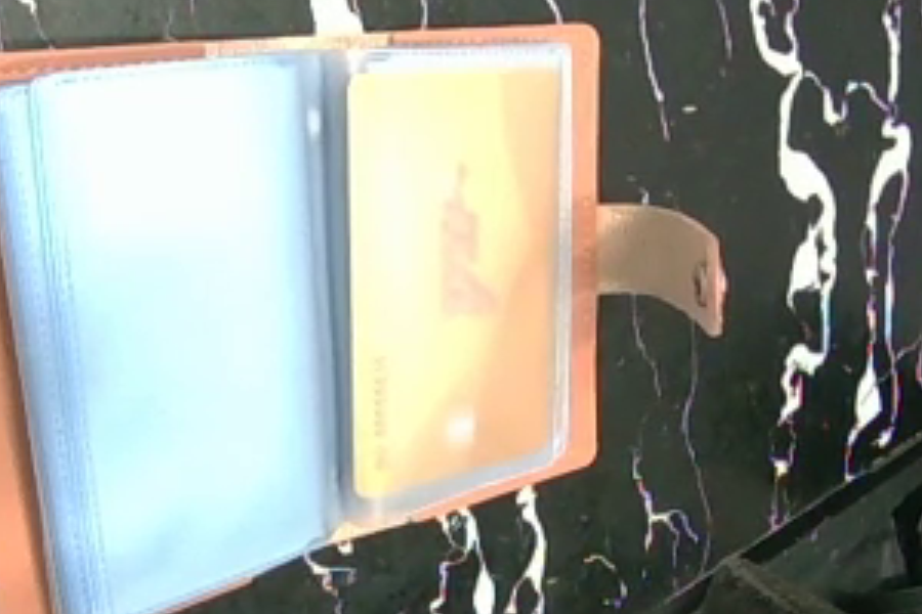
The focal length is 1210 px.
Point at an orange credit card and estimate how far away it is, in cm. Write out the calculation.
Position in the image: (459, 216)
Edge pixels: (459, 56), (459, 489)
Size in the image = 489 - 56 = 433 px
Physical size ≈ 9.1 cm
Distance from the camera = focal length × physical size / size in the image = 1210 × 9.1 / 433 = 25.4 cm
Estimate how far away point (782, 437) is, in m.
0.358
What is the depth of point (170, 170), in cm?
20.5
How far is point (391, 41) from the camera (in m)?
0.237
